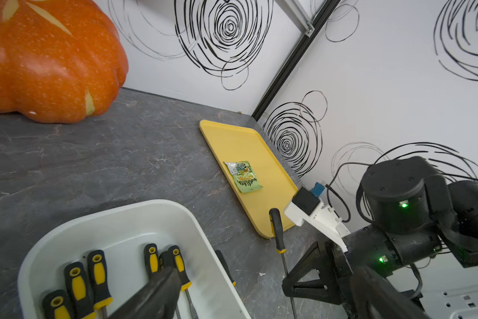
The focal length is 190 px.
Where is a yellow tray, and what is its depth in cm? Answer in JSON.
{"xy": [236, 144], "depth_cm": 61.2}
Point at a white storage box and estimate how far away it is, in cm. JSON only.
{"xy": [117, 231], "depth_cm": 24.5}
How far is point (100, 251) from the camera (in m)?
0.230
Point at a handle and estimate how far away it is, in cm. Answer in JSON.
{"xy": [97, 267], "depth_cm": 21.8}
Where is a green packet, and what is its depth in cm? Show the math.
Pixel: (245, 179)
Opposite edges: (236, 162), (252, 191)
Size in pixels = sqrt((252 - 236)^2 + (191 - 162)^2) = 33 px
Physical size ≈ 8.9 cm
Depth = focal length * physical size / size in pixels = 190 * 8.9 / 33 = 51.2 cm
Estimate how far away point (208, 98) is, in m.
0.690
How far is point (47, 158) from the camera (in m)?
0.273
